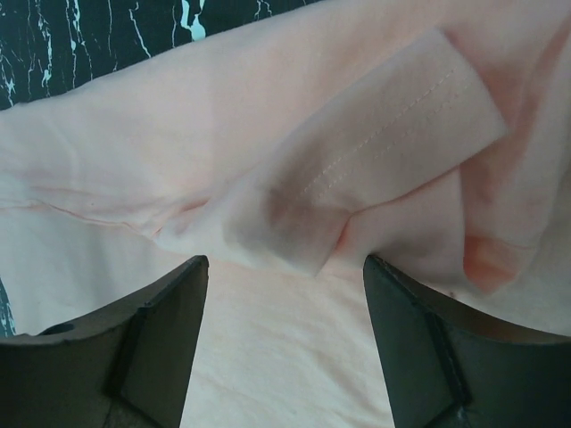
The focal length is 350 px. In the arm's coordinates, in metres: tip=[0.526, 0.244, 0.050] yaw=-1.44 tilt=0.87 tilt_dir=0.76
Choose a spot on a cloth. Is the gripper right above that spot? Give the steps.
Cloth: pixel (407, 142)
Spot straight below the gripper: (295, 258)
Offset right in the picture ≈ 0.044 m
Offset up in the picture ≈ 0.051 m
Picture right, in the arm's axes = (cos(yaw), sin(yaw)) = (cos(-1.44), sin(-1.44)) = (0.130, -0.991)
Picture up, in the arm's axes = (-sin(yaw), cos(yaw)) = (0.991, 0.130)
Move = offset right × picture right + offset up × picture up = 0.044 × (0.130, -0.991) + 0.051 × (0.991, 0.130) = (0.056, -0.037) m
Target = tip + move = (0.526, 0.244) + (0.056, -0.037) = (0.582, 0.207) m
Length of the move = √(0.056² + (-0.037)²) = 0.067 m
Lined up (within 0.02 m)? 0.067 ≥ 0.02, so no
